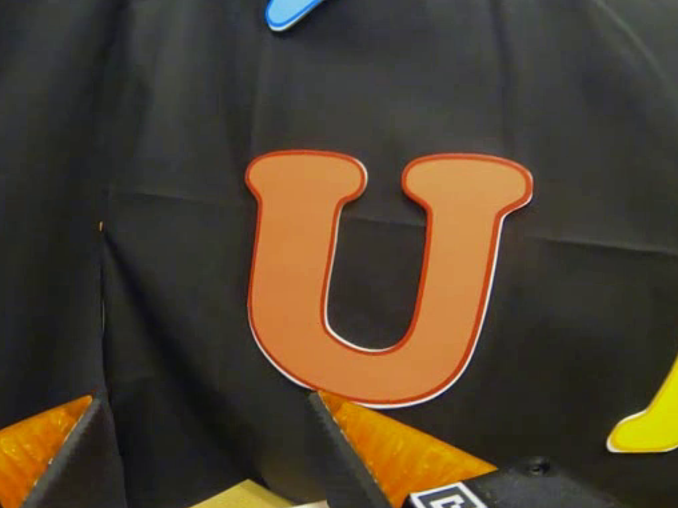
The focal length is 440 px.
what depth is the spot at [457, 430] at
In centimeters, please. 38.2
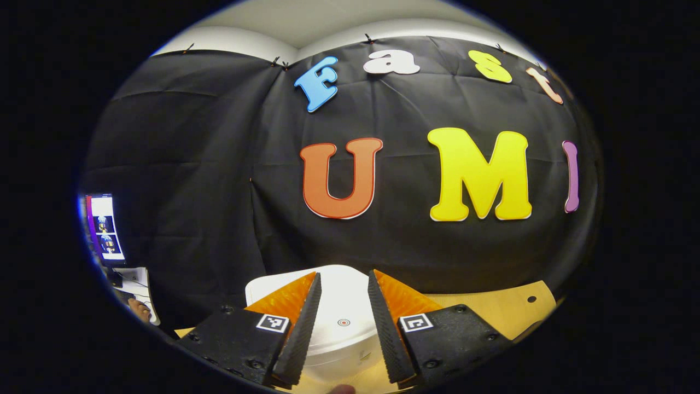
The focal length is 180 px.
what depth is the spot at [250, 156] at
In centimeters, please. 68.6
